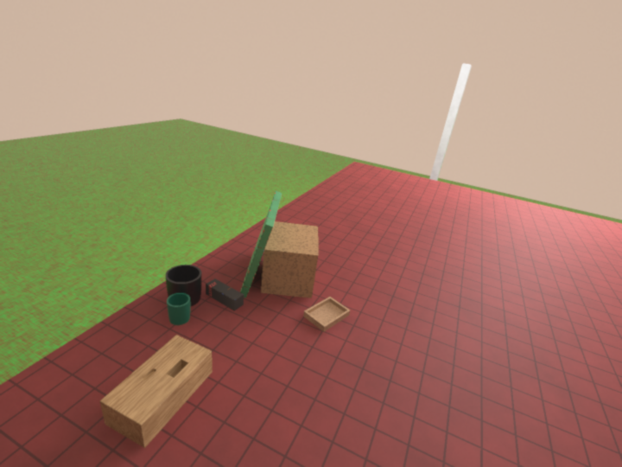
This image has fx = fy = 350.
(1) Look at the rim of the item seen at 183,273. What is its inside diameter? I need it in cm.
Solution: Approximately 5.1 cm.
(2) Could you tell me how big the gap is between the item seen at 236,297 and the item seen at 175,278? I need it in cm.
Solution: Approximately 0.7 cm.
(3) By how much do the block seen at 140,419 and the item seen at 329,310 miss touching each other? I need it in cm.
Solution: Approximately 18.0 cm.
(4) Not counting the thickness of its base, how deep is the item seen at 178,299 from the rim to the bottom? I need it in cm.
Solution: Approximately 3.3 cm.
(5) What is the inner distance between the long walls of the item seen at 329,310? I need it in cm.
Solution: Approximately 4.2 cm.
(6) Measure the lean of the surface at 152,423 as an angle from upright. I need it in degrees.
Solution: Approximately 0 degrees.
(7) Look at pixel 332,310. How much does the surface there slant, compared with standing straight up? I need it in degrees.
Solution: Approximately 89 degrees.
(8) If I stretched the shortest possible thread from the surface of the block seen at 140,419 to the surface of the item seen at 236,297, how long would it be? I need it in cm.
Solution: Approximately 11.8 cm.
